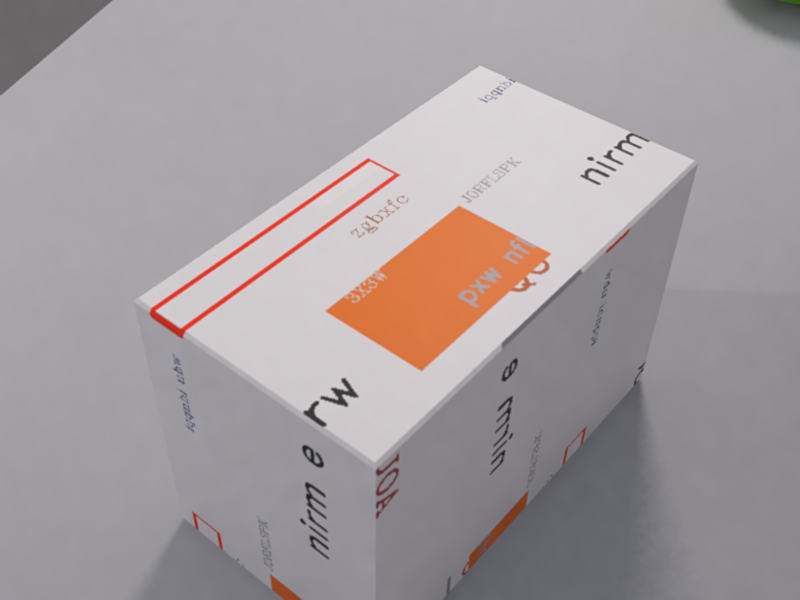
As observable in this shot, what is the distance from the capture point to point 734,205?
37.7cm

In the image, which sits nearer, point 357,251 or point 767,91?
point 357,251

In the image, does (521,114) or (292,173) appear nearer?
(521,114)

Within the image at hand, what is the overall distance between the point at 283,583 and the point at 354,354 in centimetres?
7.6

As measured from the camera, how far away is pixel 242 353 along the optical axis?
211mm

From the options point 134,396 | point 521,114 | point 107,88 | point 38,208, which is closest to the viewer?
point 521,114

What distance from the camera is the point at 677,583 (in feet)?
0.877

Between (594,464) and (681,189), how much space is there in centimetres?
8.3

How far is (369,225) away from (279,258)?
2.3 centimetres

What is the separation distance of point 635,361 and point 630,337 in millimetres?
18

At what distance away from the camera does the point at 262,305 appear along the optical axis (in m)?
0.221

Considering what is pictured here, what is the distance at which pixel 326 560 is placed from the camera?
0.230 m

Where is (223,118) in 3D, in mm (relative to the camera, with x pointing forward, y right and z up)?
(412, -69, 71)

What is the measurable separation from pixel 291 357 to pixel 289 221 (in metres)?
0.042

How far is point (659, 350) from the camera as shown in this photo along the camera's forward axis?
0.326 meters

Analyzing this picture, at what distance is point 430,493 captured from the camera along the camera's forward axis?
220mm

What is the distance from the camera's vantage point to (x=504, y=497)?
0.263m

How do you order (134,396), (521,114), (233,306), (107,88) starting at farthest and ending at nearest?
(107,88), (134,396), (521,114), (233,306)

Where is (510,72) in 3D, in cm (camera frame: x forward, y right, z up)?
(43.9, 4.6, 9.5)

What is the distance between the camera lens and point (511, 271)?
0.230 m

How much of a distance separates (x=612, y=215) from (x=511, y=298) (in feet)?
0.125

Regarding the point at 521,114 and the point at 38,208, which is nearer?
the point at 521,114

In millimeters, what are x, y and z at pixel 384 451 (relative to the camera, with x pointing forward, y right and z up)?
(194, -3, -28)
